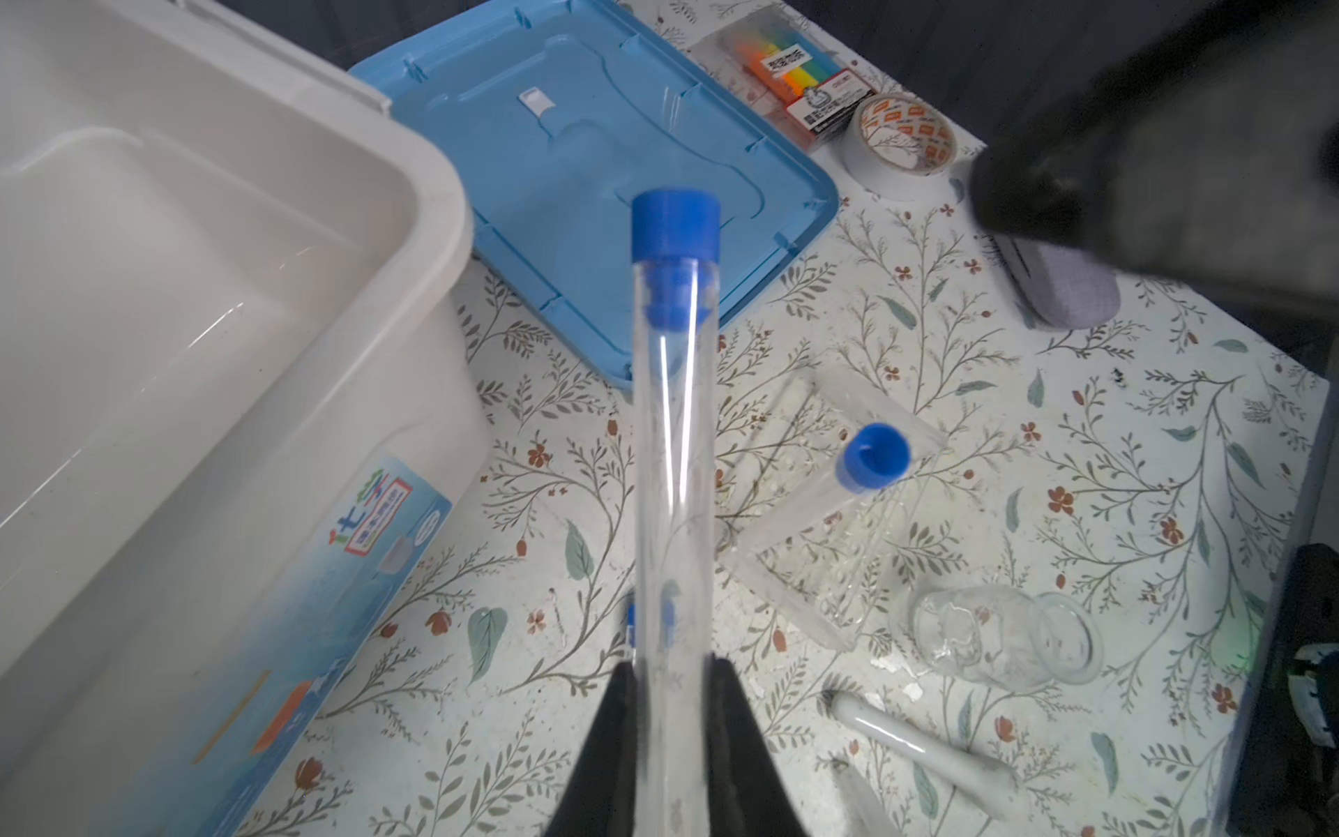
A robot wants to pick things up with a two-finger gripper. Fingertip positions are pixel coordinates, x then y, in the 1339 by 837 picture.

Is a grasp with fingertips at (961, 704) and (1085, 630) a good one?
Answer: Yes

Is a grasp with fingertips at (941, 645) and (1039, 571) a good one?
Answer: Yes

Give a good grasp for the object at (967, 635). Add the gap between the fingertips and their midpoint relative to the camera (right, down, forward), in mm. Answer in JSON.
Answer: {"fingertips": [[996, 567], [1026, 718]], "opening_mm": 63, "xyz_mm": [166, 100, 229]}

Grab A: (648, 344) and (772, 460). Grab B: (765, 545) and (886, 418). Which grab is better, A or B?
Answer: B

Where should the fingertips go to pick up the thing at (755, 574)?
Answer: [[777, 437], [886, 538]]

